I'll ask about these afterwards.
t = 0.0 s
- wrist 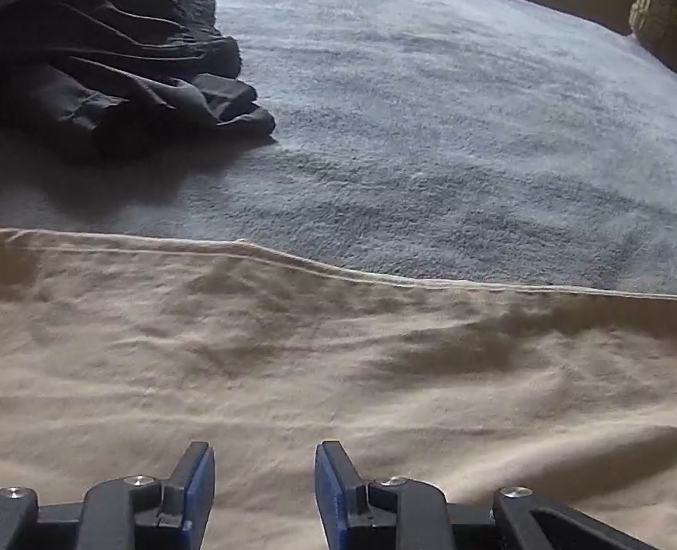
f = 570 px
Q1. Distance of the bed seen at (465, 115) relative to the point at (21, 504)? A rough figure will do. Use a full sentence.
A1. The estimated distance from the bed seen at (465, 115) to the point at (21, 504) is 45 cm.

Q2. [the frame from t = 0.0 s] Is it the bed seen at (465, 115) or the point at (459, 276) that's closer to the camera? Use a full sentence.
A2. In the depth comparison of the bed seen at (465, 115) and the point at (459, 276), the closer one is the point at (459, 276).

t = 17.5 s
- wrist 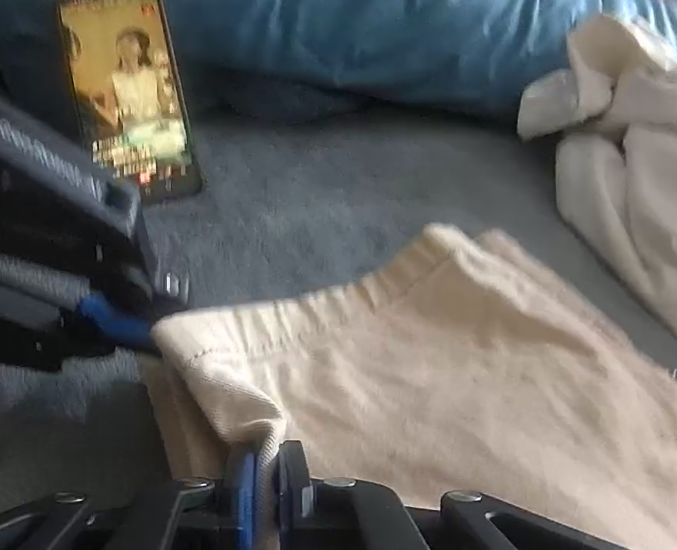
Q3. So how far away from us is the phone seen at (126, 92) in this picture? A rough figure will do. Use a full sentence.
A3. From the viewpoint of this photo, the phone seen at (126, 92) is 35 cm away.

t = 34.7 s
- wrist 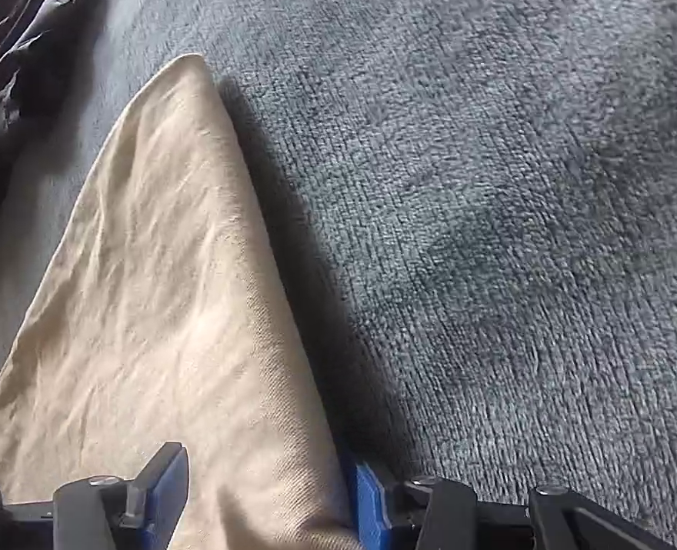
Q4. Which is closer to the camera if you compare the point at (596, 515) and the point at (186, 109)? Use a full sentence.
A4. In the depth comparison of the point at (596, 515) and the point at (186, 109), the closer one is the point at (596, 515).

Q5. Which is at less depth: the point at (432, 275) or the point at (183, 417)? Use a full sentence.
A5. Between the point at (432, 275) and the point at (183, 417), the one closer to the camera is the point at (432, 275).

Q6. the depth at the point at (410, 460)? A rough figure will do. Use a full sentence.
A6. From the lens, the point at (410, 460) is about 14 cm away.

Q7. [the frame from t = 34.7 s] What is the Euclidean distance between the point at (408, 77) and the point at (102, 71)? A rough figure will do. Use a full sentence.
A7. The point at (408, 77) and the point at (102, 71) sit about 22 cm from each other.

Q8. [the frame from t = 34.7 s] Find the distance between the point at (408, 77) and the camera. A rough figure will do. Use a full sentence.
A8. The camera's distance to the point at (408, 77) comes out to 15 cm.

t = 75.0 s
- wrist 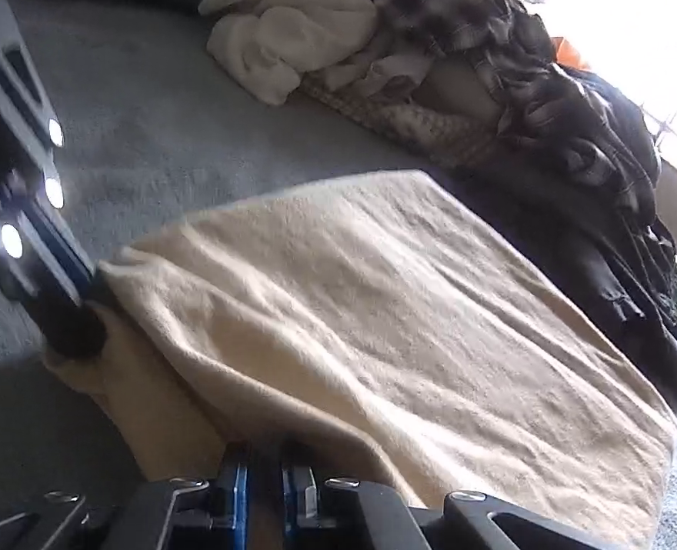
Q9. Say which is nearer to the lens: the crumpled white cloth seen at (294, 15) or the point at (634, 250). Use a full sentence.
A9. Measured from the camera, the closer of the crumpled white cloth seen at (294, 15) and the point at (634, 250) is the point at (634, 250).

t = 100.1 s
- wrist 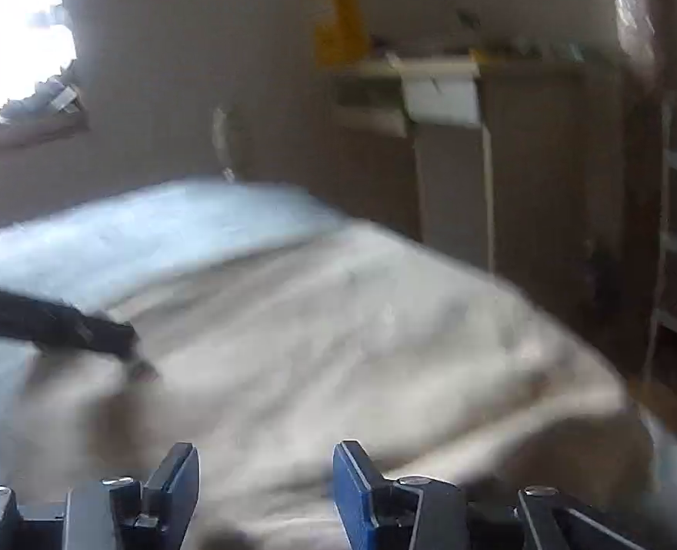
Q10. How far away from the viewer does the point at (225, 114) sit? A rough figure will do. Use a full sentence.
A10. Relative to the camera, the point at (225, 114) sits at a depth of 109 cm.

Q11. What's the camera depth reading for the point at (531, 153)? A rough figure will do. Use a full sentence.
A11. Along the camera's viewing axis, the point at (531, 153) is 115 cm out.

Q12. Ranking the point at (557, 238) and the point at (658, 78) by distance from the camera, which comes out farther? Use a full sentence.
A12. For the point at (557, 238) versus the point at (658, 78), the deeper object is the point at (557, 238).

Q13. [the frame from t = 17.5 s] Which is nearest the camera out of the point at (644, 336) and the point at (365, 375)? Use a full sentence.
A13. For the point at (644, 336) versus the point at (365, 375), closer to the camera is the point at (365, 375).

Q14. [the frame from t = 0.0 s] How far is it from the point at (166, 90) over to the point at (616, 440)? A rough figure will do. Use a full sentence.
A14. The segment joining the point at (166, 90) and the point at (616, 440) has a length of 32 cm.

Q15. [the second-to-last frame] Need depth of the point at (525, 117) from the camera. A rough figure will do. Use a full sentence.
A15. The distance from the camera to the point at (525, 117) is 54 cm.

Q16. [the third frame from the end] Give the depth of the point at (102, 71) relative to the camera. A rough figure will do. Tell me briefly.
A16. The scene depth at the point at (102, 71) is 29 cm.

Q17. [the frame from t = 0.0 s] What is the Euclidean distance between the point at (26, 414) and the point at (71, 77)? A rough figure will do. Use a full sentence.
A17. The distance of the point at (26, 414) from the point at (71, 77) is about 24 cm.

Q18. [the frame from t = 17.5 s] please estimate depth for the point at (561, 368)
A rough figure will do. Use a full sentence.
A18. By my estimate, the point at (561, 368) is 19 cm from the camera.

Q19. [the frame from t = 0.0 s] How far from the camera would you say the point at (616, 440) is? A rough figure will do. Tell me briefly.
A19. The scene depth at the point at (616, 440) is 23 cm.

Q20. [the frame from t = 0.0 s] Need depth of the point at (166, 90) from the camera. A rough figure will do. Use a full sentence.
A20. From the lens, the point at (166, 90) is about 34 cm away.

